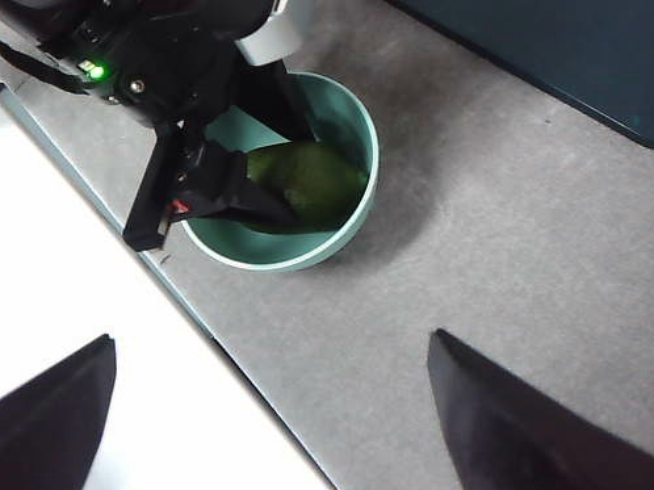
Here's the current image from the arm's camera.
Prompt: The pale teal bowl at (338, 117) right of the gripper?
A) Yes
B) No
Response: A

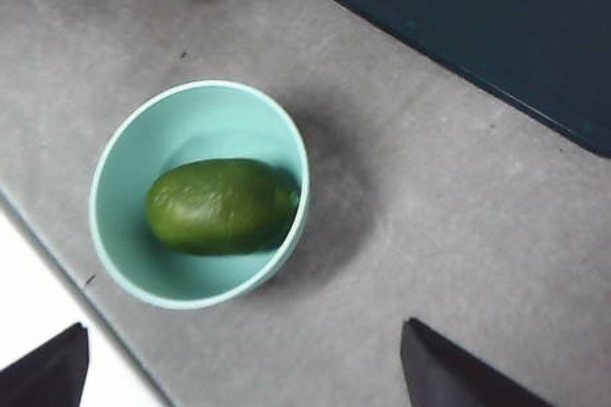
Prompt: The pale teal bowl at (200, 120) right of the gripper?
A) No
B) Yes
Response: A

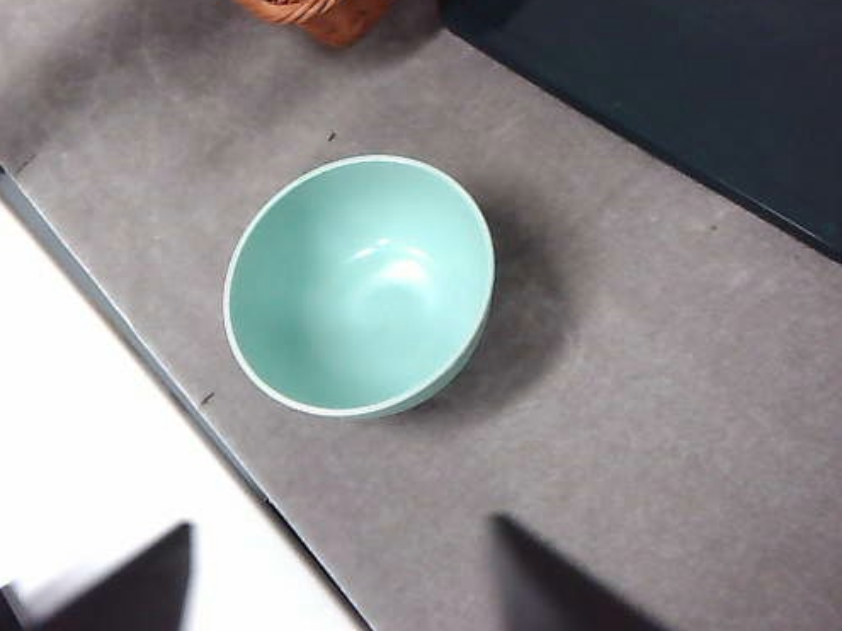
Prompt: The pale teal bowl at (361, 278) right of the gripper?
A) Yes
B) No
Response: A

